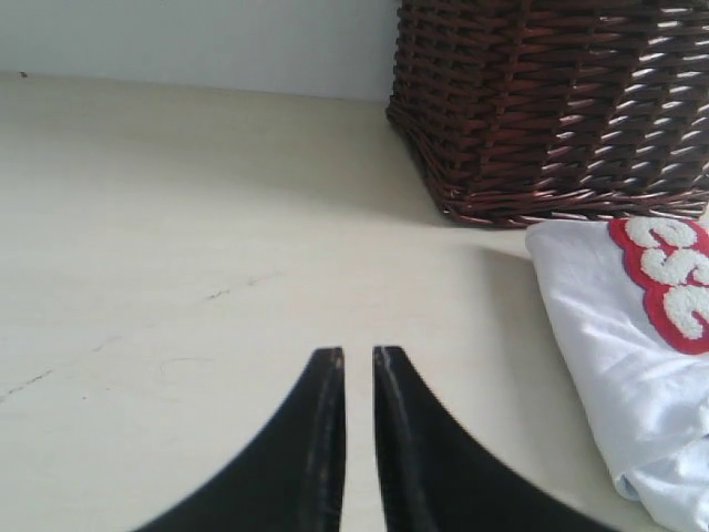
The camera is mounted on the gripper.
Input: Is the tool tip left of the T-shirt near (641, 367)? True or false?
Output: true
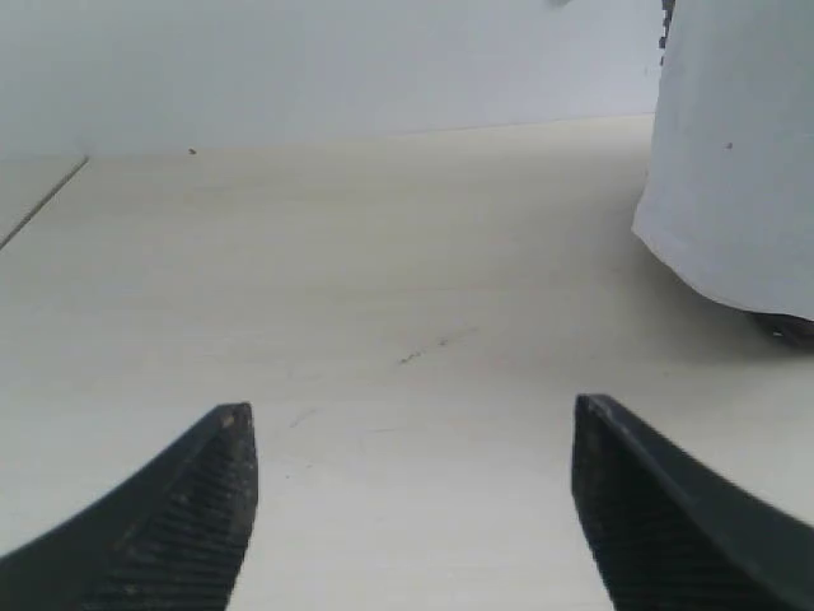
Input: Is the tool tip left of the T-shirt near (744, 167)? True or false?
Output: true
